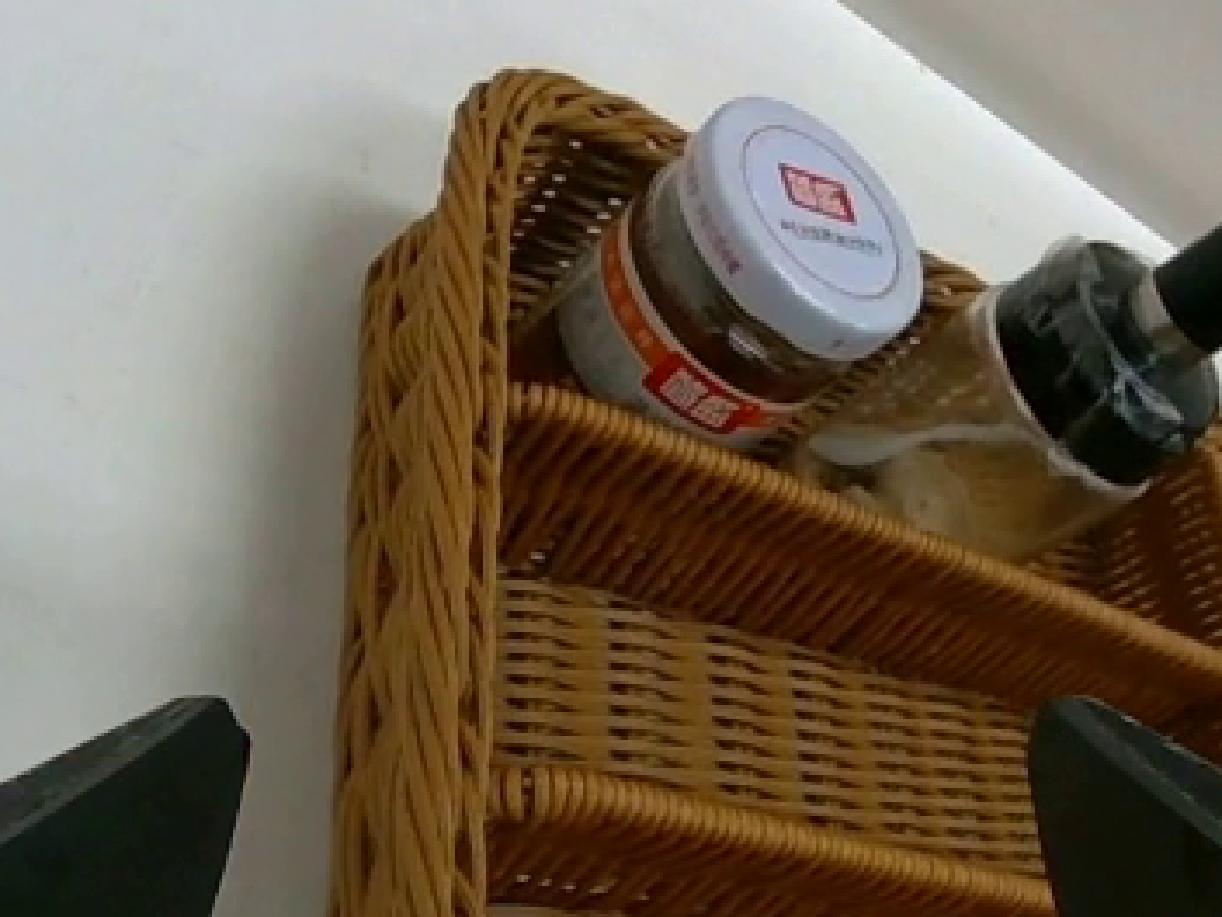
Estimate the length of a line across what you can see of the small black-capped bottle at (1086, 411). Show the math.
Actual size: about 6.1 cm
Edge pixels: (986, 293), (1148, 484)
Size in pixels = sqrt((1148 - 986)^2 + (484 - 293)^2) = 250 px
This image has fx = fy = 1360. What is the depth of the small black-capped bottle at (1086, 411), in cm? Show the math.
Depth = focal length * actual size / size in pixels = 1360 * 6.1 / 250 = 33.2 cm
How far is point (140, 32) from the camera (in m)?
0.342
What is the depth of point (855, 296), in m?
0.284
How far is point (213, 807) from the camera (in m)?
0.145
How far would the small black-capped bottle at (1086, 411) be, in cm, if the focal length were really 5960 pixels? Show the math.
Depth = focal length * actual size / size in pixels = 5960 * 6.1 / 250 = 145.4 cm
